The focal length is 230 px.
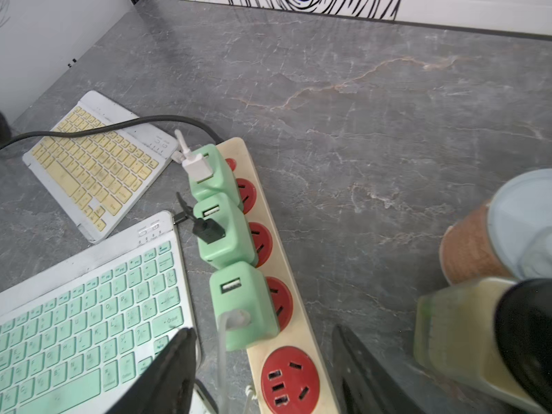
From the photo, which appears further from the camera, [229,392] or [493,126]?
[493,126]

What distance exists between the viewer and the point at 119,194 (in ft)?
0.889

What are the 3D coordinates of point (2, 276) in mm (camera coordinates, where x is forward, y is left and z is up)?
(260, 330, -78)

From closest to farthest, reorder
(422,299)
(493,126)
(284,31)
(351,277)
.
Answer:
(422,299)
(351,277)
(493,126)
(284,31)

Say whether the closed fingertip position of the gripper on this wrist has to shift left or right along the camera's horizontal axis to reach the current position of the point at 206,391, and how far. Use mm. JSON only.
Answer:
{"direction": "left", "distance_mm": 49}

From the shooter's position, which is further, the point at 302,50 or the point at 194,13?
the point at 194,13

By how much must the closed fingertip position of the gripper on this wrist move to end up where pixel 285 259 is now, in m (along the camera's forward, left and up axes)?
(0.075, -0.011, 0.014)

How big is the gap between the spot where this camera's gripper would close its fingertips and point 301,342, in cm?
6.3

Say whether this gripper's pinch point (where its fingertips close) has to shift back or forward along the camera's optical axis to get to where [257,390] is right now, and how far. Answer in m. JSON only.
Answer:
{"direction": "forward", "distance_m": 0.049}

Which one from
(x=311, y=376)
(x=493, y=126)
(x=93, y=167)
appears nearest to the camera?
(x=311, y=376)

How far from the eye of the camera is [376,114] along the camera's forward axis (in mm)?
251

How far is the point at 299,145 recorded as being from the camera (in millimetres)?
254

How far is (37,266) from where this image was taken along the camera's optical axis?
25.6 centimetres

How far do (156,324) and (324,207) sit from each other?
0.180m

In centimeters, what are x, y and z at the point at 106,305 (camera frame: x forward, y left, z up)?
(21.6, 16.5, -8.9)

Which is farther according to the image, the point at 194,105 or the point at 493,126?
the point at 194,105

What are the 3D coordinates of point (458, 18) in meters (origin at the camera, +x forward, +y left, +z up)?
(0.300, -0.226, 0.218)

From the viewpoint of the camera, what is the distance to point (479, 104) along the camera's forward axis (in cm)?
23.3

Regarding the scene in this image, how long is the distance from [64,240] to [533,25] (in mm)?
583

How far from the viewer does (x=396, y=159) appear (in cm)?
22.6

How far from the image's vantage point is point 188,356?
78mm

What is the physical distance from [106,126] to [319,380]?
1.260 feet

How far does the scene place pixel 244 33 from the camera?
36.0 cm

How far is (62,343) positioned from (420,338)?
11.98 inches

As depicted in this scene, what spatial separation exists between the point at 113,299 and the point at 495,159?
367 millimetres

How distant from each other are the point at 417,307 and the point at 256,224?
128 millimetres

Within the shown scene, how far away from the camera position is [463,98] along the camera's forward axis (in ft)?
0.785
